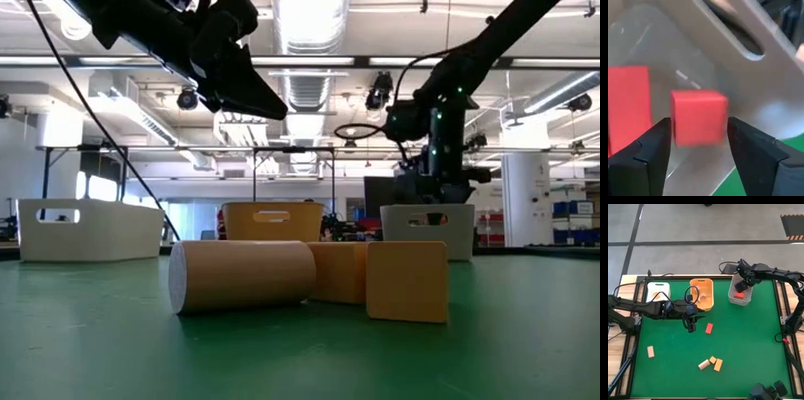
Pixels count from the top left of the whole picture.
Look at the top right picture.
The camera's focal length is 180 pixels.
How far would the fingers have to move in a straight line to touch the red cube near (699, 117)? About 0.010m.
